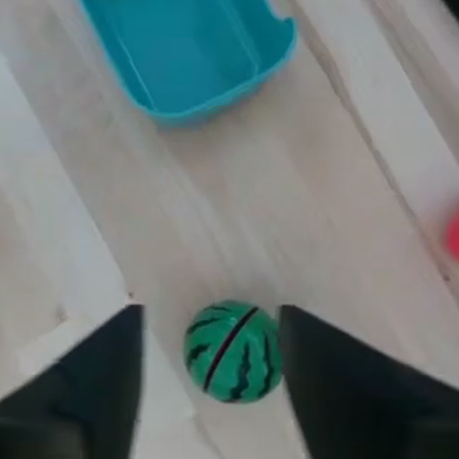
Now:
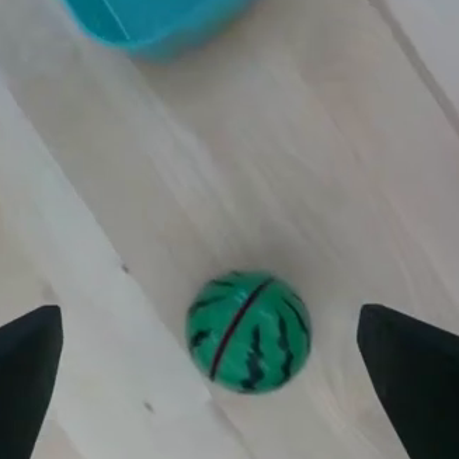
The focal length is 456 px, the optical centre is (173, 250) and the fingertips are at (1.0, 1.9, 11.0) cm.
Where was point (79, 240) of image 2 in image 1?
[93, 268]
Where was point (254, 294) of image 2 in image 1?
[245, 318]
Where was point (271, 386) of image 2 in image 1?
[254, 396]
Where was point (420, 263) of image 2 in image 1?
[372, 308]
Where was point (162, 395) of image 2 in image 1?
[151, 408]
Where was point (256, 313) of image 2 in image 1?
[245, 334]
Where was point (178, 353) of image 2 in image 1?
[169, 369]
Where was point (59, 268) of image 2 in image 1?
[72, 290]
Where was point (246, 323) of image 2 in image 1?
[237, 341]
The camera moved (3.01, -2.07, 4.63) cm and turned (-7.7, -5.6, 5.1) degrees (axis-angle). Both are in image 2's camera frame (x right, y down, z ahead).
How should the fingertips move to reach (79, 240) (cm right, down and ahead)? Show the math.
Match in image 1: (93, 268)
Lens distortion: small
With the camera's turn undone = (93, 268) rotated by (7.7, 5.6, -5.1) degrees = (137, 212)
Disparity in x = 137 - 79 = 58 px
Pixels from centre = 137 - 173 = -36 px
Depth = (focal length × move right - pixels from centre × move ahead) / disparity = (456 × 3.01 - (-36) × 4.63) / 58 = (1372.56 - (-166.68)) / 58 = 1539.24 / 58 = 26.5 cm
Right of the camera = (x - centre x) × depth / focal length = (79 - 173) × 26.5 / 456 = -5.5 cm
Down from the camera = (y - centre y) × depth / focal length = (240 - 250) × 26.5 / 456 = -0.6 cm
Offset = (right, down, depth) - fingertips = (-5.5, -0.6, 26.5) - (1.0, 1.9, 11.0) = (-6.5, -2.5, 15.5) cm
Between the fingers? no
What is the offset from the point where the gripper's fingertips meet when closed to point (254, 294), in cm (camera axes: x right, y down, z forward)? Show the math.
Match in image 1: (245, 318)
Lens distortion: small
With the camera's turn undone = (245, 318) rotated by (7.7, 5.6, -5.1) degrees = (294, 248)
Disparity in y = 248 - 294 = -46 px
Pixels from centre = 248 - 250 = -2 px
Depth = (focal length × move down - pixels from centre × move ahead) / disparity = (456 × (-2.07) - (-2) × 4.63) / (-46) = (-943.92 - (-9.26)) / (-46) = -934.66 / (-46) = 20.3 cm
Right of the camera = (x - centre x) × depth / focal length = (254 - 173) × 20.3 / 456 = 3.6 cm
Down from the camera = (y - centre y) × depth / focal length = (294 - 250) × 20.3 / 456 = 2.0 cm
Offset = (right, down, depth) - fingertips = (3.6, 2.0, 20.3) - (1.0, 1.9, 11.0) = (2.6, 0.1, 9.3) cm
Between the fingers? no
